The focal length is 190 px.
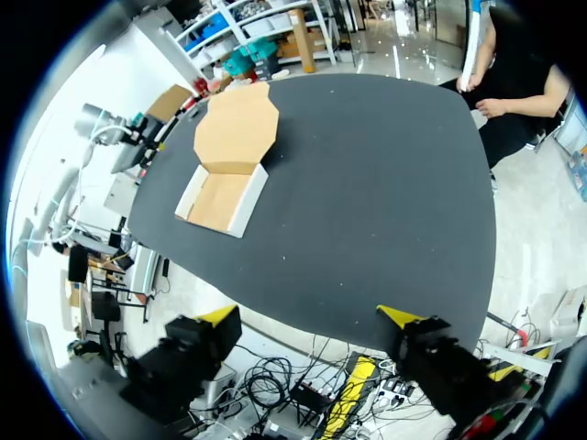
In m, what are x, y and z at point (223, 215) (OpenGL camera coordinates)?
(-0.177, 0.042, -0.379)

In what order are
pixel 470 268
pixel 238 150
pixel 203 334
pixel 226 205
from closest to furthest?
pixel 203 334, pixel 470 268, pixel 238 150, pixel 226 205

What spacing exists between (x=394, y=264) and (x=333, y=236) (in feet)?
0.347

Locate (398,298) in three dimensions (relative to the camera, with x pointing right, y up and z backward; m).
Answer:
(0.133, -0.091, -0.246)

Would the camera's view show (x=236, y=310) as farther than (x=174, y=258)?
No

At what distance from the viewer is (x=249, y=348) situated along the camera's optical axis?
924 mm

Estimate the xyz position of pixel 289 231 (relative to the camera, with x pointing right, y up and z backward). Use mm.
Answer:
(-30, 7, -326)

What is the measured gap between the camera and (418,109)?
335 mm

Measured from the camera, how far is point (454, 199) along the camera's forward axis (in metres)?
0.260

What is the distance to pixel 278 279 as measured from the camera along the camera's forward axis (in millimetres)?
305

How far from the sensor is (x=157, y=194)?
1.706ft

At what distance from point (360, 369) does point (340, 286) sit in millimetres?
836

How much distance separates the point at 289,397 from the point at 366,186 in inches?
42.38

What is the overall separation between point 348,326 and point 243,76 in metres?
3.061

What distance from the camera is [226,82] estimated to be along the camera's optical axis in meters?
1.987

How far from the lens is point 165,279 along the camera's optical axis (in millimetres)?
1409

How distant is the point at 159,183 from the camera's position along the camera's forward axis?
0.540m

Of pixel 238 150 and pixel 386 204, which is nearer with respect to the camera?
pixel 386 204

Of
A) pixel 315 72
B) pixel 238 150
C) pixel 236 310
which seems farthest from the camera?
pixel 315 72

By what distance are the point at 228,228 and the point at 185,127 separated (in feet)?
2.287

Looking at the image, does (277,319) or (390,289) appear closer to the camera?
(390,289)

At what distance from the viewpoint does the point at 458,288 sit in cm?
22.0

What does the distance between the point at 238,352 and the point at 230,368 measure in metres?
0.136
